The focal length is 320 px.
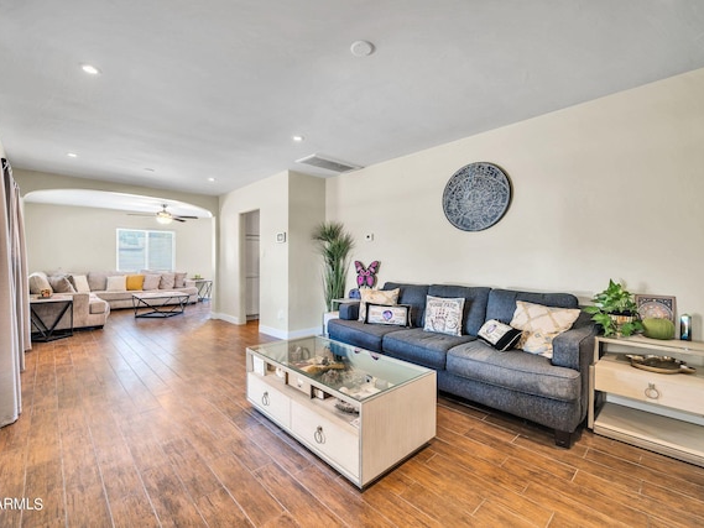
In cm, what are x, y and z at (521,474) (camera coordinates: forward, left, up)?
(188, -98, -122)

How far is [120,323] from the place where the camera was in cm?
628

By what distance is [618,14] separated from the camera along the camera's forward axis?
179cm

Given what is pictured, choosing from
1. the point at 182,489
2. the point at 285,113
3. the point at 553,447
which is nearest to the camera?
the point at 182,489

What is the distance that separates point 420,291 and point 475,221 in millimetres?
978

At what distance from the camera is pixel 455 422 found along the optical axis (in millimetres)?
2489

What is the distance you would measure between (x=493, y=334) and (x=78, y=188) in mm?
6424

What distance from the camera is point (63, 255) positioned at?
312 inches

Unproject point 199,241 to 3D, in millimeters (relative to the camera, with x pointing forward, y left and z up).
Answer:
(9982, 4704, 687)

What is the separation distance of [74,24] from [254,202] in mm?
3847

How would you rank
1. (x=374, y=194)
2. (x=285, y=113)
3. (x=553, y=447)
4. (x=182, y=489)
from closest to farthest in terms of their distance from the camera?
1. (x=182, y=489)
2. (x=553, y=447)
3. (x=285, y=113)
4. (x=374, y=194)

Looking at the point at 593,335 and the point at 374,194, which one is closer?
the point at 593,335

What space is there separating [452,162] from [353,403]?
2.95 meters

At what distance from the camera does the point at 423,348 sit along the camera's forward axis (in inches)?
112

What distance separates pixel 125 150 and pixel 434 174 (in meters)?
3.77

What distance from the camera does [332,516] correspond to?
61.1 inches

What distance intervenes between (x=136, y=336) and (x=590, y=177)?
623cm

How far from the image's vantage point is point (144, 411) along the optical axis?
258cm

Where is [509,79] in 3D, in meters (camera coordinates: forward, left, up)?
(2.43, -1.18, 1.38)

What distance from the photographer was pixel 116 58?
84.6 inches

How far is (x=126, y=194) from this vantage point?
5.78m

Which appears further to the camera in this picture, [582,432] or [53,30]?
[582,432]
